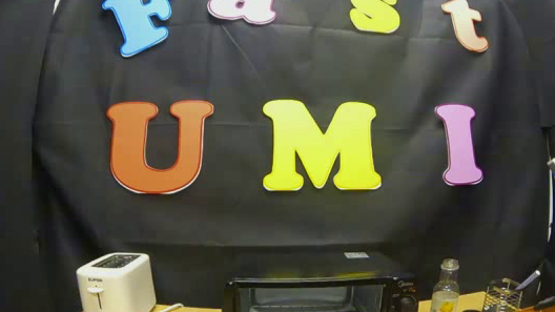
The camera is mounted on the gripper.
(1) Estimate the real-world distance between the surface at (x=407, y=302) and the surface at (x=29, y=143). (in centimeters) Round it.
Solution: about 97 centimeters
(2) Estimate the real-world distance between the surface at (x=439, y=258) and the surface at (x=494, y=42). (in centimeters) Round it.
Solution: about 89 centimeters
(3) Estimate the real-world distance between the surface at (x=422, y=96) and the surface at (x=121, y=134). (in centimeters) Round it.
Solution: about 90 centimeters
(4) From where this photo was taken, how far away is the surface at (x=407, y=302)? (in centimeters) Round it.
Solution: about 47 centimeters
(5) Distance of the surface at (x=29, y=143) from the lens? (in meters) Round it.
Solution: about 0.73 meters
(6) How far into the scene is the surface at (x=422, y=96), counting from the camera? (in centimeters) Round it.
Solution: about 97 centimeters
